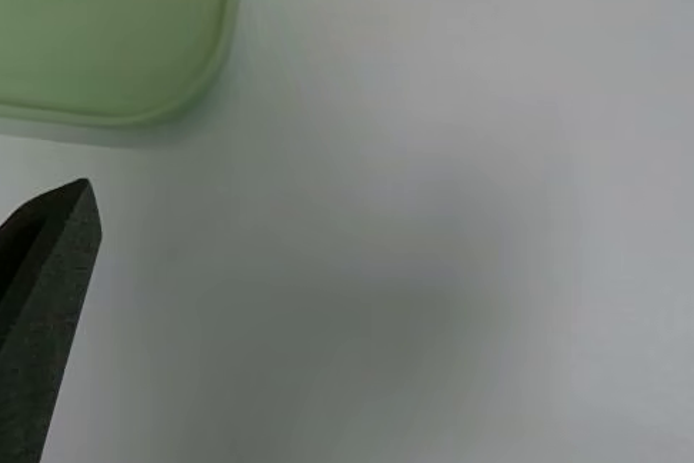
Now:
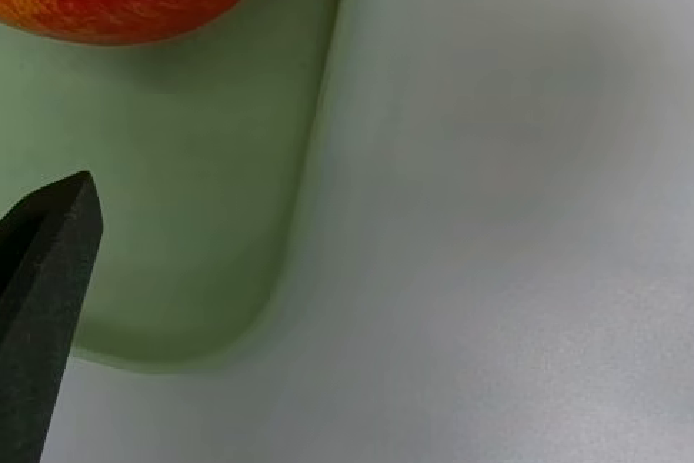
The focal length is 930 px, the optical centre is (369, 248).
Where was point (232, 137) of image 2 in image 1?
out of view
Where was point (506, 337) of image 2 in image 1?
[396, 88]
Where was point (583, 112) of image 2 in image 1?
out of view
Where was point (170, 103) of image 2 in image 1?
out of view
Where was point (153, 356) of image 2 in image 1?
[125, 136]
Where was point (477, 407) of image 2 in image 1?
[380, 143]
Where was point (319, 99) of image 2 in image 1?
out of view
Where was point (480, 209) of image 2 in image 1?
out of view
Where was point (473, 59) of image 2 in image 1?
out of view
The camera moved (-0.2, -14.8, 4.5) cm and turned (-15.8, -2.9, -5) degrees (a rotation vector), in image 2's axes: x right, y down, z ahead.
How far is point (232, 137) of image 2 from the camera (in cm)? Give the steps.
In image 1: out of view, so can't triangulate
Depth ≈ 22.2 cm
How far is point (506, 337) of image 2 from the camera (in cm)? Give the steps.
In image 1: (396, 88)
Lens distortion: small
Without the rotation = (396, 88) rotated by (15.8, 2.9, 5) degrees = (475, -192)
Shift in y = -192 - 337 = -529 px
Pixels from centre = -192 - 248 = -440 px
Depth = (focal length · move down - pixels from centre · move ahead) / shift = (930 · (-14.8) - (-440) · 4.5) / (-529) = (-13764 - (-1980)) / (-529) = -11784 / (-529) = 22.3 cm
